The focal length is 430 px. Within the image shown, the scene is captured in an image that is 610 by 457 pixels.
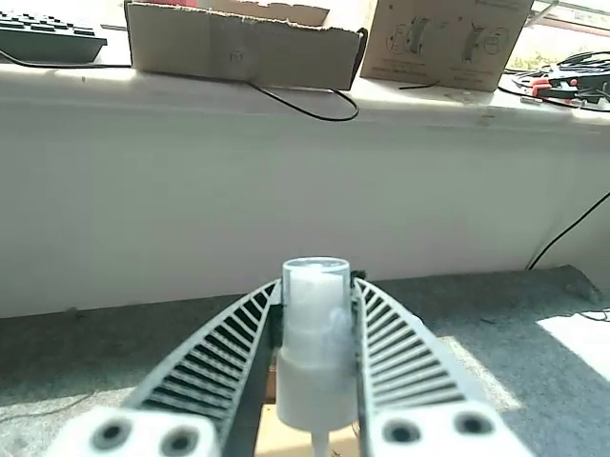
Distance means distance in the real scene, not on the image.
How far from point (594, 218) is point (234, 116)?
59.1cm

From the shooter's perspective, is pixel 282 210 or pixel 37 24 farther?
pixel 282 210

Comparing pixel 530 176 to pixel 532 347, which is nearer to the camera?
pixel 532 347

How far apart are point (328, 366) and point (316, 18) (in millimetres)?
400

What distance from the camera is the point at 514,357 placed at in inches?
20.10

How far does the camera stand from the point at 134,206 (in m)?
0.425

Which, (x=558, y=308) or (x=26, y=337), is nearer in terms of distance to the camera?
(x=26, y=337)

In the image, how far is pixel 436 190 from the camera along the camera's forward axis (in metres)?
0.539

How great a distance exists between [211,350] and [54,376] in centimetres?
37.7

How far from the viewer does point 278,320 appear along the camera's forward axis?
0.129m

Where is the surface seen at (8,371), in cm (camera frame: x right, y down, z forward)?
(-27.3, 13.3, 39.5)

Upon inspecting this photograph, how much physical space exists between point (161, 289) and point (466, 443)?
462mm

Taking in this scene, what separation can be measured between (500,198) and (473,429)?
563mm

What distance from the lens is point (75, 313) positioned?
0.467 metres

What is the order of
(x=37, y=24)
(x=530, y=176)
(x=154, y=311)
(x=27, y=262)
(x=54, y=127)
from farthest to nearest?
1. (x=530, y=176)
2. (x=154, y=311)
3. (x=27, y=262)
4. (x=54, y=127)
5. (x=37, y=24)

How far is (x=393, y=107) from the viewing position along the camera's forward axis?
40.6cm

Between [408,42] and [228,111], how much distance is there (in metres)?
0.216

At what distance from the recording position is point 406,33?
17.46 inches

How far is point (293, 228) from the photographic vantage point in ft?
1.647

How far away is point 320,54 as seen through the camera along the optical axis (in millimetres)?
342

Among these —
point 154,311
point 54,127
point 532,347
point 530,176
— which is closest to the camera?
point 54,127

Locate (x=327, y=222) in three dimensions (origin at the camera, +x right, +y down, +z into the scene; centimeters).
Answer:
(2.7, -0.6, 51.3)

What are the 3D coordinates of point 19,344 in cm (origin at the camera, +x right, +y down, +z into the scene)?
(-28.0, 11.5, 42.3)
